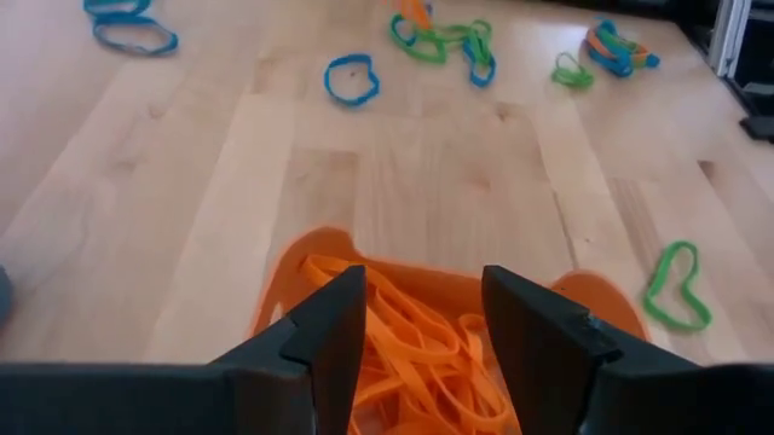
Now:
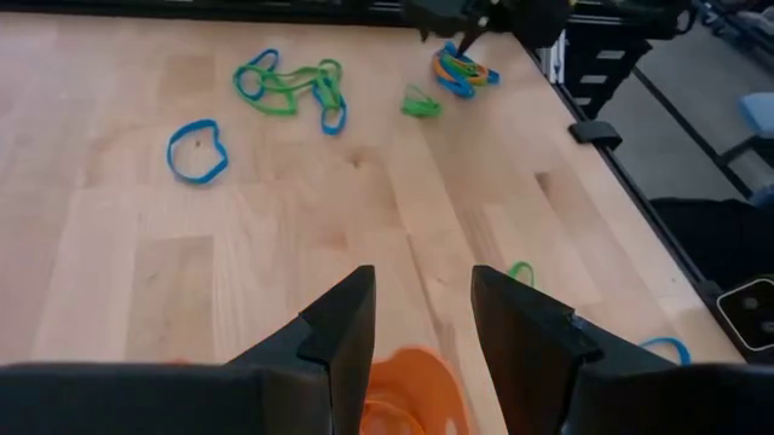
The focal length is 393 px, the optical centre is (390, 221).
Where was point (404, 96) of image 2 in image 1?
[555, 64]
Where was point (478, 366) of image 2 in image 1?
hidden
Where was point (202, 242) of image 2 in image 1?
[349, 157]
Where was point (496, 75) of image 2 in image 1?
[656, 59]
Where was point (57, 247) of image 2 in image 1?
[225, 136]
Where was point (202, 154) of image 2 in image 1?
[356, 82]
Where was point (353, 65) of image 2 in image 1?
[504, 30]
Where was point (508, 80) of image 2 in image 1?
[669, 66]
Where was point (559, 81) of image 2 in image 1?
[728, 75]
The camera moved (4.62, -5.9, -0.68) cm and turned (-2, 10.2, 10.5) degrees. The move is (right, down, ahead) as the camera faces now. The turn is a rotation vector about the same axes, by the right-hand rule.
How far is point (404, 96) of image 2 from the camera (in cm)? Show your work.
Same point in image 1: (555, 64)
Lens distortion: small
Without the rotation = (555, 64) rotated by (2, -10.2, -10.5) degrees = (449, 36)
Disparity in y = 36 − 96 = -60 px
Pixels from centre = 36 − 221 = -185 px
Depth = (focal length × move down − pixels from centre × move ahead) ÷ disparity = (393 × (-5.9) − (-185) × (-0.68)) ÷ (-60) = (-2318.7 − 125.8) ÷ (-60) = -2444.5 ÷ (-60) = 40.7 cm
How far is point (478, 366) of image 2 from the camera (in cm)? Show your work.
Same point in image 1: hidden, so can't triangulate
Depth ≈ 25.4 cm
